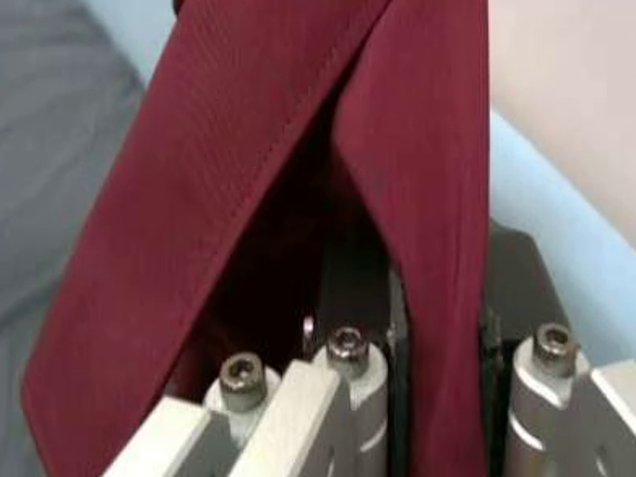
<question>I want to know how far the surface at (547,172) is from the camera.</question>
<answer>Close to 27.6in.</answer>
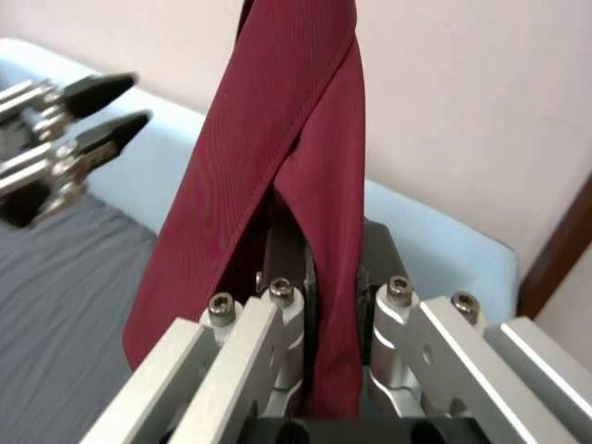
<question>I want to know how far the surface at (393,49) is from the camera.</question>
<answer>Close to 24.3in.</answer>
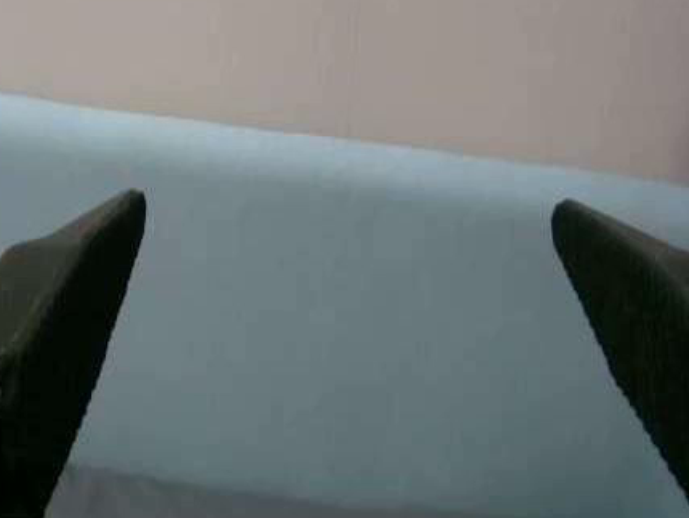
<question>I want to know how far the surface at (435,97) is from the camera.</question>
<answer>Close to 31.4in.</answer>
